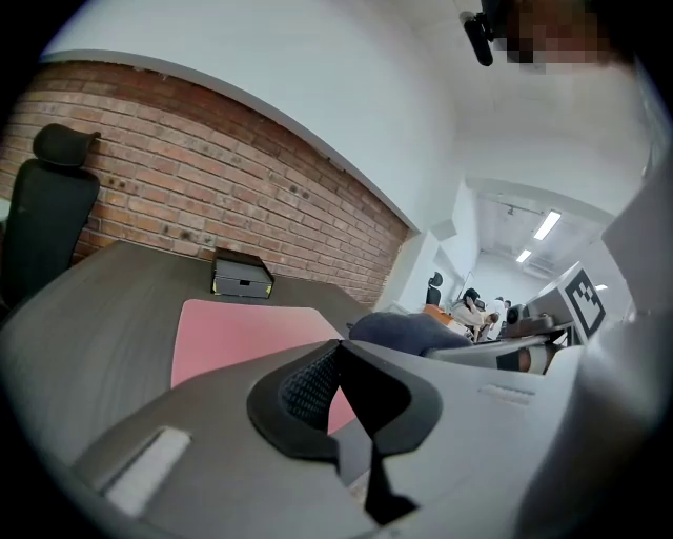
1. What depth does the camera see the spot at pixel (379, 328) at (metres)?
0.135 m
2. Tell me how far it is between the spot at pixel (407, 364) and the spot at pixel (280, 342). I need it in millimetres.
373 mm
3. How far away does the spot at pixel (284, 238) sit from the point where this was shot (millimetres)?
776 mm
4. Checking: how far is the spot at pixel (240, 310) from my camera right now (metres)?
0.406 m
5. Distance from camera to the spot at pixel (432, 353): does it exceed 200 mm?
Nope
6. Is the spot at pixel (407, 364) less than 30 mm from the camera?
Nope
